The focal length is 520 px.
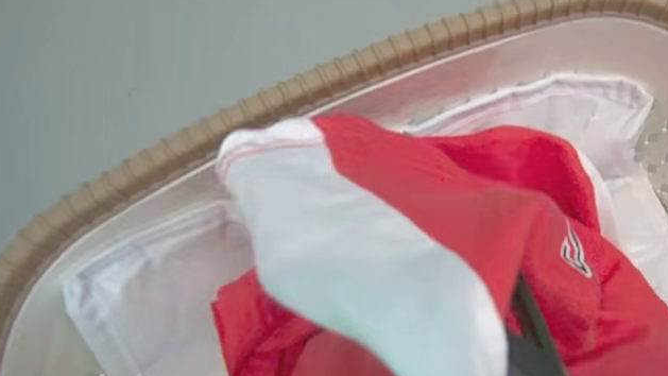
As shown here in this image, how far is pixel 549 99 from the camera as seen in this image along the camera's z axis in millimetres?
226

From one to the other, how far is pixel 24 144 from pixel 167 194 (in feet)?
0.646

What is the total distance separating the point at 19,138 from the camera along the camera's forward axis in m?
0.350

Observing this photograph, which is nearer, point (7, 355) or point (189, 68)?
point (7, 355)

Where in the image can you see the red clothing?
(469, 205)

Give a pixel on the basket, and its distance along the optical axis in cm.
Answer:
[383,53], 18.5 cm

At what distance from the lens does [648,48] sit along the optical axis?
0.625ft

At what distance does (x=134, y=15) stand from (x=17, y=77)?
0.248 ft

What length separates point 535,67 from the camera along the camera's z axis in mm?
214

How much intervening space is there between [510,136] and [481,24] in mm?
50

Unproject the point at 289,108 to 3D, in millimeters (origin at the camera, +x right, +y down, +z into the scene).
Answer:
(-14, -26, 186)

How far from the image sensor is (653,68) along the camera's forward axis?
0.641 ft

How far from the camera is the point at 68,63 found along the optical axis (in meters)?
0.358

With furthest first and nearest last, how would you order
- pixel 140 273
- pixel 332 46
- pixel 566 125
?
pixel 332 46, pixel 566 125, pixel 140 273

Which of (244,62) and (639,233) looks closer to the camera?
(639,233)

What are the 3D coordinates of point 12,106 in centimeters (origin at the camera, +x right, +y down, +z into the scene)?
(-18.2, -4.6, 35.5)

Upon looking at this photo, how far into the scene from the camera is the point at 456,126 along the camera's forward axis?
8.93 inches

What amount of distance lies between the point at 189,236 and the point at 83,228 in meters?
0.035

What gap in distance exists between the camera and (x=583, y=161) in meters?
0.223
